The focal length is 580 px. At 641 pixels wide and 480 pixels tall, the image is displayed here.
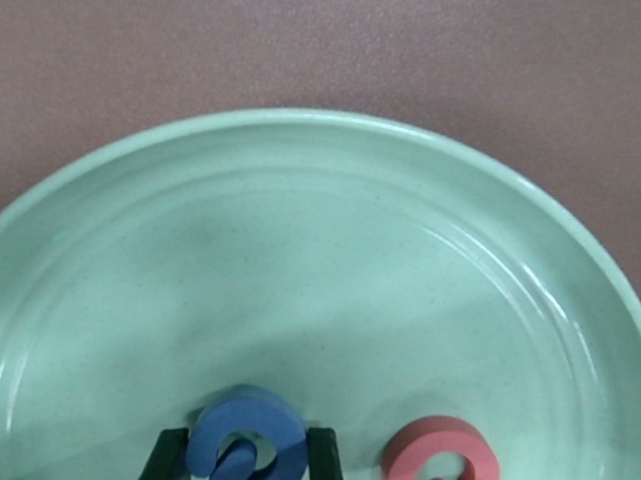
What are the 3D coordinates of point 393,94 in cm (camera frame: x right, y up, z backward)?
(1.8, 3.7, -15.0)

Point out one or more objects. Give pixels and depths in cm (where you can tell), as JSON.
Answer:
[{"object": "red ring", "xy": [448, 467]}, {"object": "blue letter", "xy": [244, 448], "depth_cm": 14.6}]

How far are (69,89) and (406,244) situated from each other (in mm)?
95

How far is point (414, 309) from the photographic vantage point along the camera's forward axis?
15.8cm

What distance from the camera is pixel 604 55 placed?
152 millimetres

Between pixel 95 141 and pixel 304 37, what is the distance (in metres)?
0.059

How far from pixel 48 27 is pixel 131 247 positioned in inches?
2.29

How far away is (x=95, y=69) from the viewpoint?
14.2 cm

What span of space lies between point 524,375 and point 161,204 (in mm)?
109

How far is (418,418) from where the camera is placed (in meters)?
0.165

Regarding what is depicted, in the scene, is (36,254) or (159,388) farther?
(159,388)

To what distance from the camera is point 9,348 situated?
0.147 m

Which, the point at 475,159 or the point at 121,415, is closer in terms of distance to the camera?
the point at 475,159

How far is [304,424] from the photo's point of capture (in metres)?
0.163

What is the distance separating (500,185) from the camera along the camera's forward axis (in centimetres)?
13.0

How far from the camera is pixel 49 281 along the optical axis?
0.145 meters

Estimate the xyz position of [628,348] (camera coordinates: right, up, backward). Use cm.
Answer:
(7.5, -2.7, -14.4)
